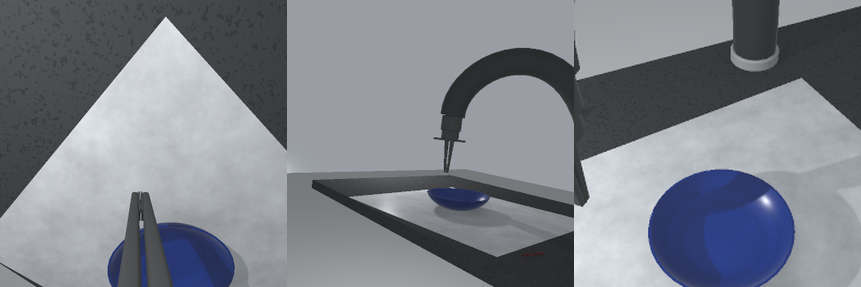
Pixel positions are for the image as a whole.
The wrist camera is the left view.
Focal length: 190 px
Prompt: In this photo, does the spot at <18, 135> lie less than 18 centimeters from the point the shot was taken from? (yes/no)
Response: no

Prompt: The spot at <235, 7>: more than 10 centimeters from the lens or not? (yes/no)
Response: yes

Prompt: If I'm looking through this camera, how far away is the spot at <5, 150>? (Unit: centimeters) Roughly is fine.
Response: I'd say 23 centimeters.

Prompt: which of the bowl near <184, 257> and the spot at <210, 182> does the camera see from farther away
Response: The bowl near <184, 257> lies farther out.

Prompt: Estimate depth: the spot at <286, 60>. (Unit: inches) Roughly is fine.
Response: 8 inches from the camera.

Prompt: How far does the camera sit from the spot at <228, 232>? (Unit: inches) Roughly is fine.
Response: 11 inches.

